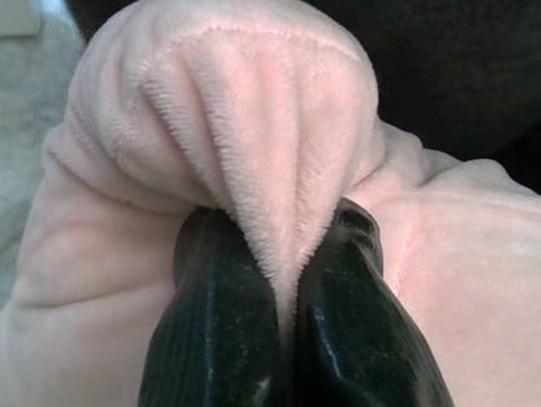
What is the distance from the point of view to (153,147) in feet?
0.25

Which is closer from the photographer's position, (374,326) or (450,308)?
(374,326)

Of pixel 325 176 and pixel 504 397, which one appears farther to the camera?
pixel 504 397

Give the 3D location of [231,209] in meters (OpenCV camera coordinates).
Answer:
(-0.006, 0.001, 0.071)

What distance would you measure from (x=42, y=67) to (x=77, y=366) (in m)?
0.41

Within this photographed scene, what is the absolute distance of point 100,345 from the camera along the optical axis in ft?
0.36

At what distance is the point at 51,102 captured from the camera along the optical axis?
1.421 feet

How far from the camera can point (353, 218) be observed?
79 millimetres

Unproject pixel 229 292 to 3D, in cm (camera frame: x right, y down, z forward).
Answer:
(-0.5, 1.1, 6.2)

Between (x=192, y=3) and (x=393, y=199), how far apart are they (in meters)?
0.07

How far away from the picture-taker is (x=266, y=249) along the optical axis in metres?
0.07

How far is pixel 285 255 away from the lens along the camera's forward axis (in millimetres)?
68

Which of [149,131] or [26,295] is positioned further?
[26,295]

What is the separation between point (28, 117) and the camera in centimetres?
42.3

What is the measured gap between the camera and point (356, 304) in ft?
0.21

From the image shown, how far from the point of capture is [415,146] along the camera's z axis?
0.15 m

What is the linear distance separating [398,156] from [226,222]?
0.254 feet

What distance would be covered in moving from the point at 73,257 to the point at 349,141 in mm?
72

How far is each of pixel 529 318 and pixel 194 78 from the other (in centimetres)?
9.0

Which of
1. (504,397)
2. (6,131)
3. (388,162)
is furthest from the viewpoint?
(6,131)

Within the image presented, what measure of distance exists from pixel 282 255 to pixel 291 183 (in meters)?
0.01

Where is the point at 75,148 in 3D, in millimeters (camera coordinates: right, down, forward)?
(-41, -12, 102)

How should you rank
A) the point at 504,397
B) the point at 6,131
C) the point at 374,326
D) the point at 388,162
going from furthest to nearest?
the point at 6,131 > the point at 388,162 > the point at 504,397 > the point at 374,326
